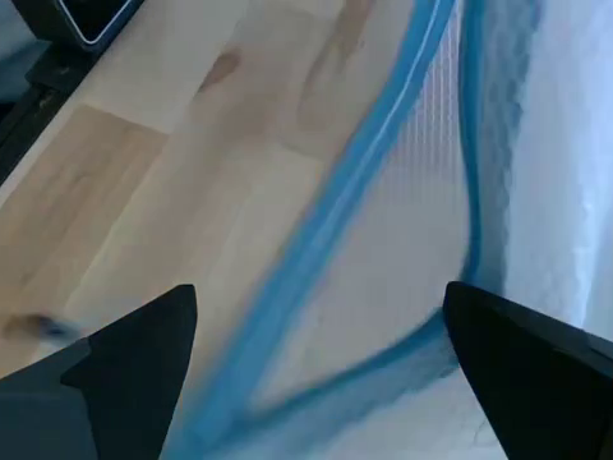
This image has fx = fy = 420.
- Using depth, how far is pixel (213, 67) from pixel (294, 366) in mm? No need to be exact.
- Approximately 139 mm.
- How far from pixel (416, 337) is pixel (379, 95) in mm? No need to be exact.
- Approximately 108 mm.
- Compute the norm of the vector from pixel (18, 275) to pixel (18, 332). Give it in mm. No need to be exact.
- Approximately 22 mm.
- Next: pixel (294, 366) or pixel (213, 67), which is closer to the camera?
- Pixel (294, 366).
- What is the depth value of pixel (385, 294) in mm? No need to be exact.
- Approximately 153 mm.
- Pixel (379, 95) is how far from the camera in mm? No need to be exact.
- Approximately 191 mm.
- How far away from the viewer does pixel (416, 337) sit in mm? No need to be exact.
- Approximately 147 mm.
